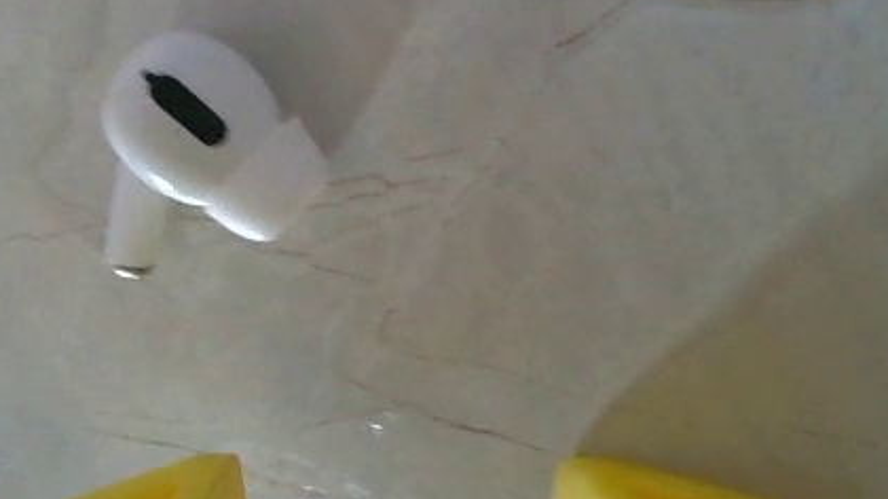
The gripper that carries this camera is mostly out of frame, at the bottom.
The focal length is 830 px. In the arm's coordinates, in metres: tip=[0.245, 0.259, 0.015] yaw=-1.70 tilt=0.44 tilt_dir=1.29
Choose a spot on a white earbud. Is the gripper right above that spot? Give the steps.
White earbud: pixel (195, 127)
Spot straight below the gripper: (424, 461)
Error right in the image: about -0.020 m
Error up in the image: about 0.042 m
Image right, in the arm's axes = (cos(yaw), sin(yaw)) = (cos(-1.70), sin(-1.70)) = (-0.129, -0.992)
Image up, in the arm's axes = (-sin(yaw), cos(yaw)) = (0.992, -0.129)
Move = error right * image right + error up * image up = -0.020 * (-0.129, -0.992) + 0.042 * (0.992, -0.129) = (0.044, 0.014) m
New position = tip + move = (0.245, 0.259) + (0.044, 0.014) = (0.289, 0.273) m
Distance to move = sqrt(0.044^2 + 0.014^2) = 0.046 m
Lined up (within 0.02 m)? 0.046 >= 0.02, so no
